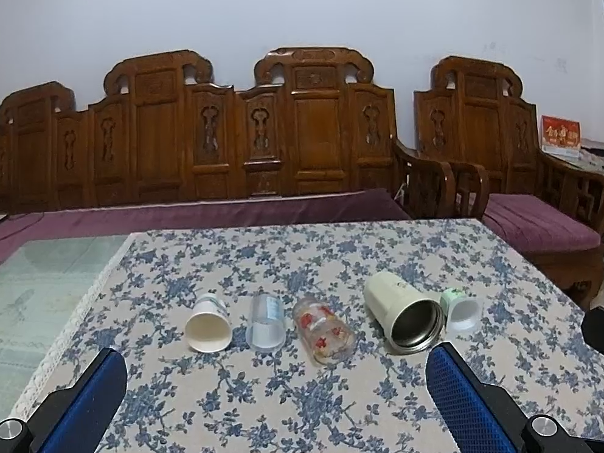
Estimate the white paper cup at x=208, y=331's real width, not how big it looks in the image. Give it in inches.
2.6in
